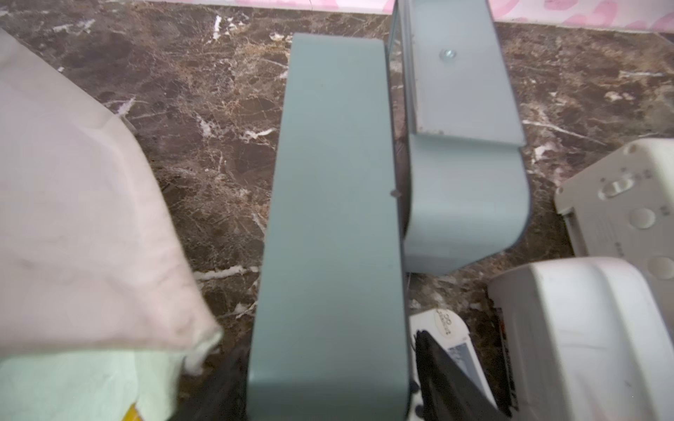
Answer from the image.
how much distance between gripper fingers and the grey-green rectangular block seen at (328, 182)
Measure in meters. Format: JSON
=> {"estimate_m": 0.062}
